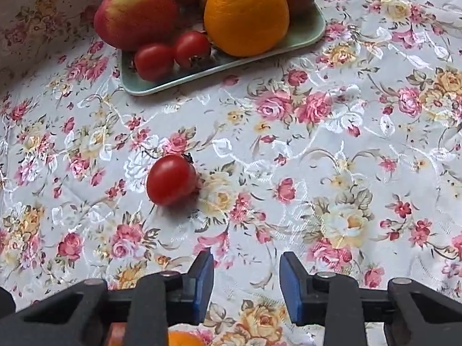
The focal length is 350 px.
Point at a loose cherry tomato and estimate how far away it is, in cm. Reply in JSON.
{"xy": [172, 179], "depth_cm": 21.8}
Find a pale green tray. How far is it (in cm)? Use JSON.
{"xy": [298, 35], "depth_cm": 27.4}
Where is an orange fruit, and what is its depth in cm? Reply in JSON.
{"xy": [187, 341], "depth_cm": 18.3}
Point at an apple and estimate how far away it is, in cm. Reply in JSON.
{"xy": [136, 10], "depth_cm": 24.6}
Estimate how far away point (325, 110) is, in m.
0.24
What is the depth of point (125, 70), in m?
0.29
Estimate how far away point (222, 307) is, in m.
0.21
